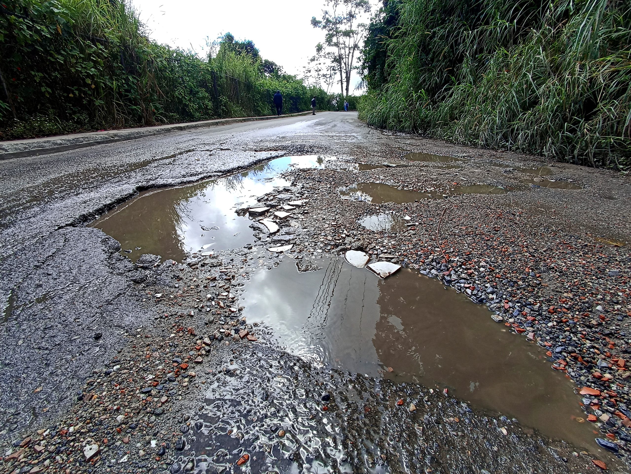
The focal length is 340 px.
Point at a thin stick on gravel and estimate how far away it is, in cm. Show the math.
Location: (437, 233)
Opposite edges: (445, 206), (446, 262)
Apparent size = √((446 - 445)² + (262 - 206)²) = 56 px
Real size ≈ 34.0 cm
Depth = focal length × real size / apparent size = 340 × 34.0 / 56 = 206.4 cm
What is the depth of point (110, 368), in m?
1.14
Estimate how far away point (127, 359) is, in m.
1.18
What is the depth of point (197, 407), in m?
1.04
